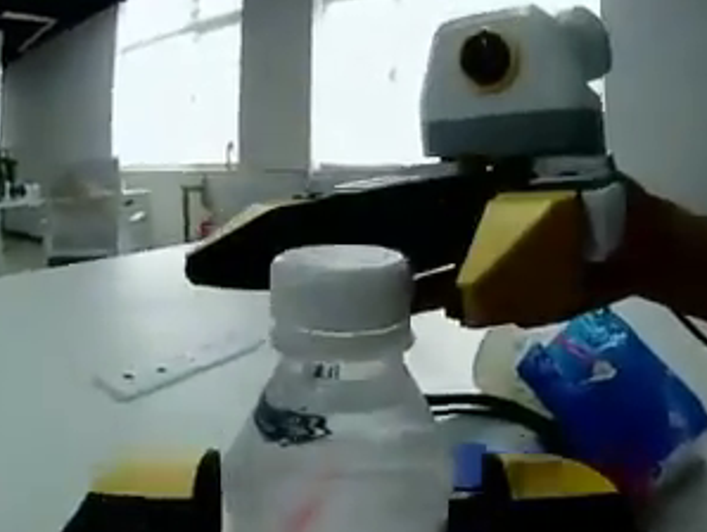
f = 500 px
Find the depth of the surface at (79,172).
2.72 m
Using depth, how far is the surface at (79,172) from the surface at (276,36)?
1.58 m
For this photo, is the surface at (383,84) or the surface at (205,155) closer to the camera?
The surface at (383,84)
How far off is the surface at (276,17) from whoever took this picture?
3.12 m
